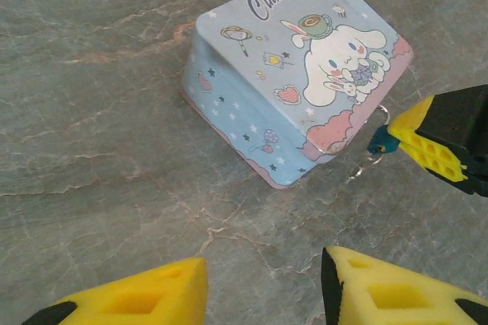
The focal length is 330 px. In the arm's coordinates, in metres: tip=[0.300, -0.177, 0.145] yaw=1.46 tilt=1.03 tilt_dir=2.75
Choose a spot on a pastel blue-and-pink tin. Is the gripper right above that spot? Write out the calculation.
Pastel blue-and-pink tin: pixel (293, 62)
Spot straight below the gripper: (177, 299)
Gap right in the image ~ 0.049 m
Gap up in the image ~ 0.146 m
Image right, in the arm's axes = (cos(yaw), sin(yaw)) = (cos(1.46), sin(1.46)) = (0.111, 0.994)
Image up, in the arm's axes = (-sin(yaw), cos(yaw)) = (-0.994, 0.111)
Move = gap right * image right + gap up * image up = 0.049 * (0.111, 0.994) + 0.146 * (-0.994, 0.111) = (-0.140, 0.065) m
New position = tip + move = (0.300, -0.177) + (-0.140, 0.065) = (0.160, -0.112) m
Distance to move = sqrt((-0.140)**2 + 0.065**2) = 0.154 m
Lined up (within 0.02 m)? 0.154 >= 0.02, so no
